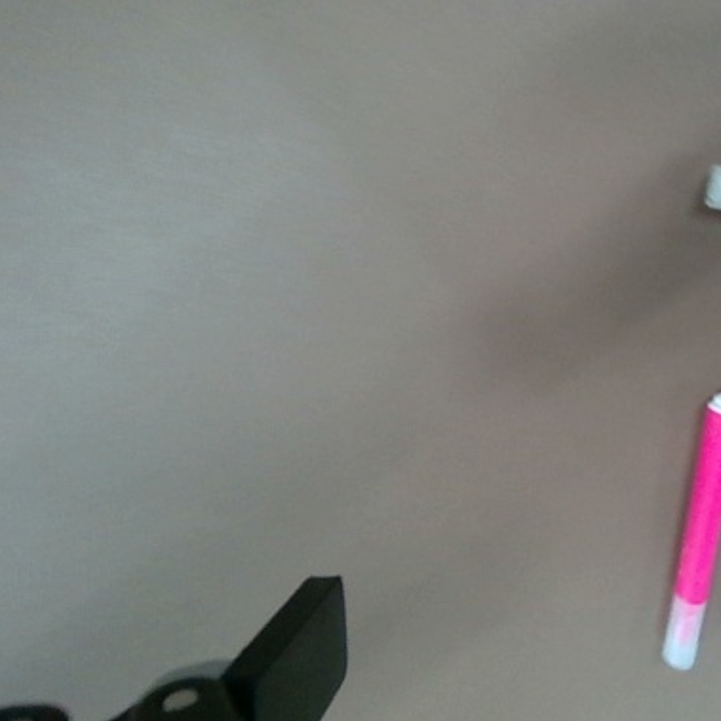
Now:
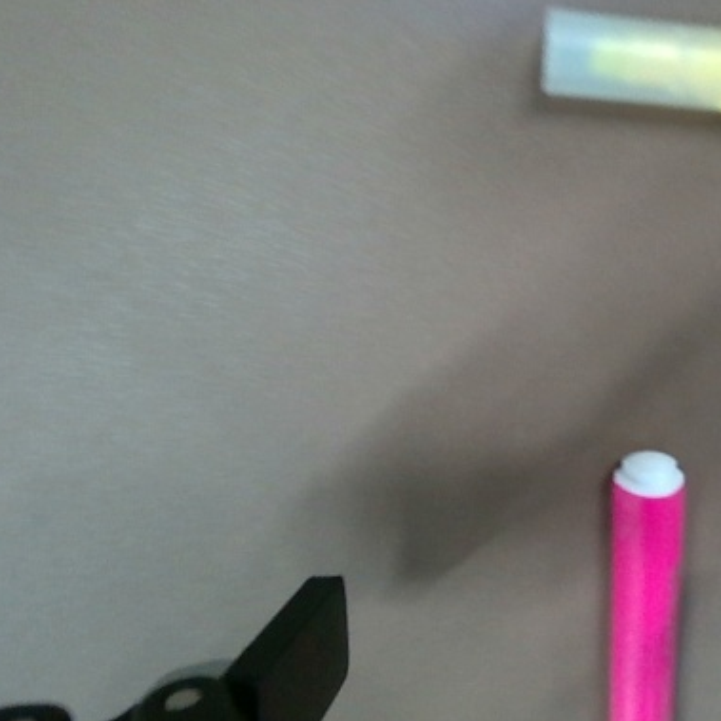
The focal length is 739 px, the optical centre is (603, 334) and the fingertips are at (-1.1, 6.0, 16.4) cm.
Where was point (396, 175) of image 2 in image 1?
[619, 234]
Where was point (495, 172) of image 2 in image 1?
[671, 239]
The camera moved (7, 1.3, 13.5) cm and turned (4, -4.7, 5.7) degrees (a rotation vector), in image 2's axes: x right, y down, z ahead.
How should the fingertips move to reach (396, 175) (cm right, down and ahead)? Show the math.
Match in image 1: (619, 234)
Lens distortion: small
With the camera's turn undone = (619, 234) rotated by (-4, 4.7, -5.7) degrees = (672, 282)
Disparity in x = 672 - 396 = 276 px
Pixels from centre = 672 - 603 = 69 px
Depth = (focal length × move right - pixels from centre × move ahead) / disparity = (739 × 7 - 69 × 13.5) / 276 = (5173 - 931.5) / 276 = 4241.5 / 276 = 15.4 cm
Right of the camera = (x - centre x) × depth / focal length = (396 - 603) × 15.4 / 739 = -4.3 cm
Down from the camera = (y - centre y) × depth / focal length = (175 - 334) × 15.4 / 739 = -3.3 cm
From the fingertips = (right, down, depth) - fingertips = (-4.3, -3.3, 15.4) - (-1.1, 6.0, 16.4) = (-3.2, -9.3, -1.0) cm
Between the fingers? no
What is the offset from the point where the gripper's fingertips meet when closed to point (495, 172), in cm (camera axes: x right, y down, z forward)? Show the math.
Match in image 1: (671, 239)
Lens distortion: small
With the camera's turn undone = (671, 239) rotated by (-4, 4.7, -5.7) degrees = (725, 281)
Disparity in x = 725 - 495 = 230 px
Pixels from centre = 725 - 603 = 122 px
Depth = (focal length × move right - pixels from centre × move ahead) / disparity = (739 × 7 - 122 × 13.5) / 230 = (5173 - 1647) / 230 = 3526 / 230 = 15.3 cm
Right of the camera = (x - centre x) × depth / focal length = (495 - 603) × 15.3 / 739 = -2.2 cm
Down from the camera = (y - centre y) × depth / focal length = (172 - 334) × 15.3 / 739 = -3.4 cm
From the fingertips = (right, down, depth) - fingertips = (-2.2, -3.4, 15.3) - (-1.1, 6.0, 16.4) = (-1.1, -9.4, -1.1) cm
Between the fingers? no
